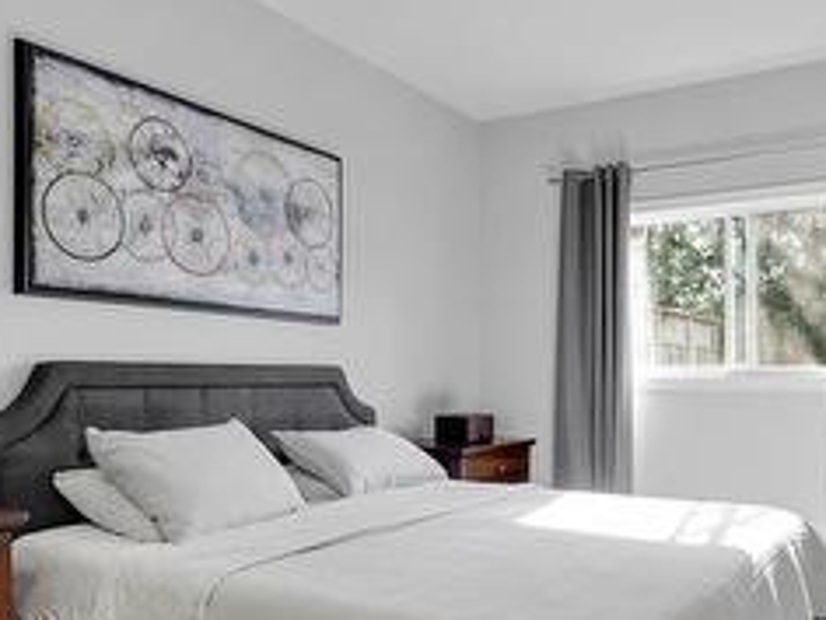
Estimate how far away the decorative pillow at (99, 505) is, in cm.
242.2
